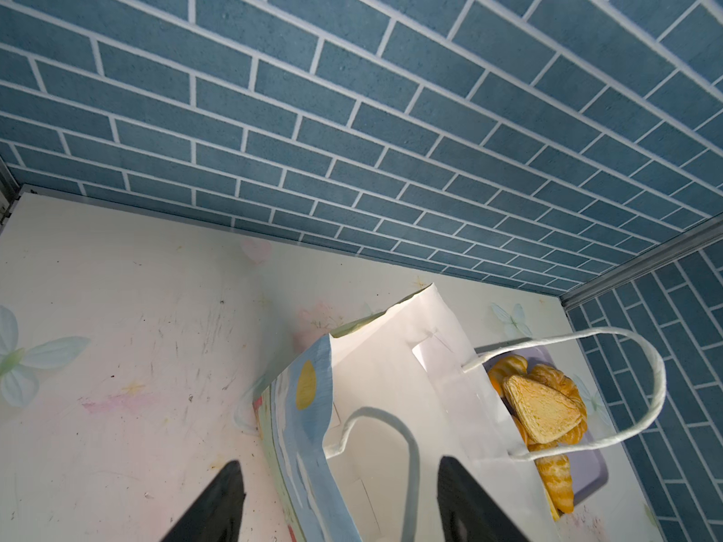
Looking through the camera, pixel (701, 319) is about 677 mm away.
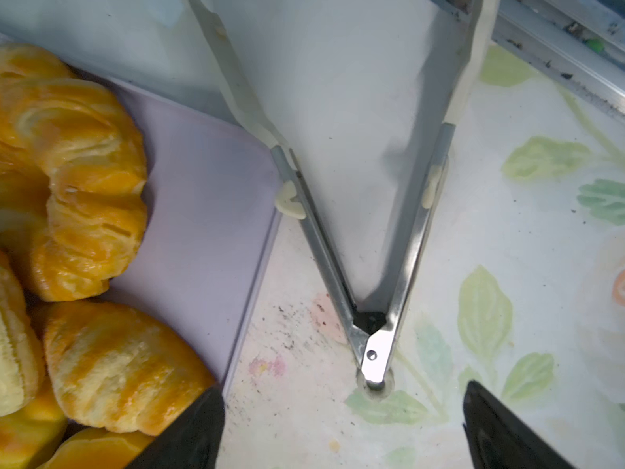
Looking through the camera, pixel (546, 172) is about 136 mm away.
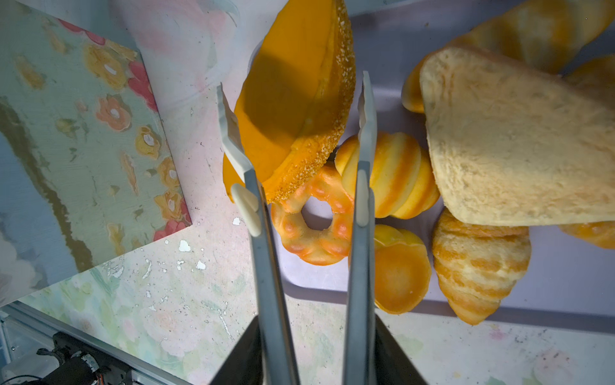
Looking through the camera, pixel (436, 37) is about 183 mm away.
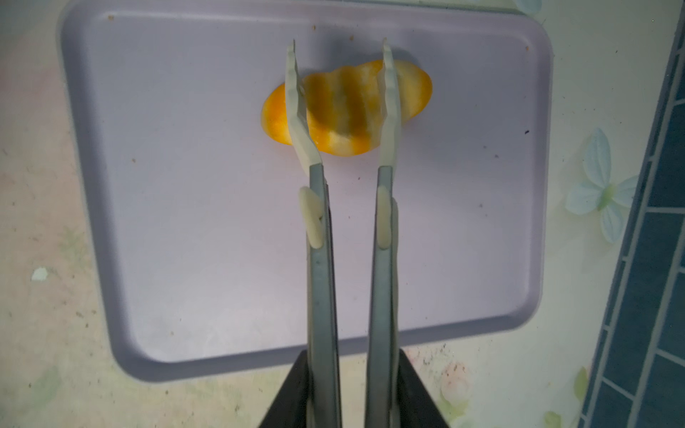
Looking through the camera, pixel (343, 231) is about 212 mm away.
